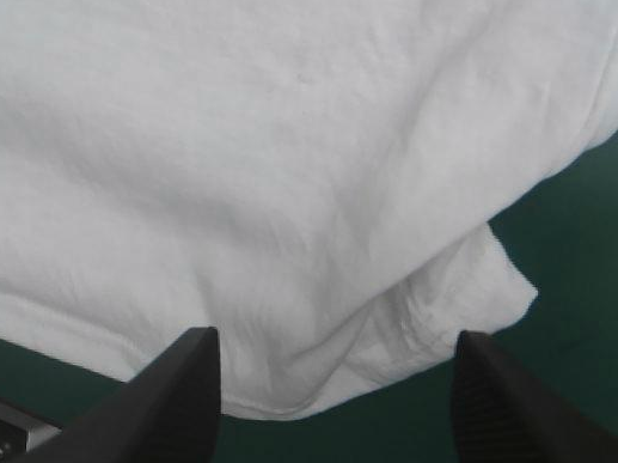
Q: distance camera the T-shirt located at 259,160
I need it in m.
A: 0.18 meters
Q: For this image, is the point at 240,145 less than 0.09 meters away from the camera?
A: no
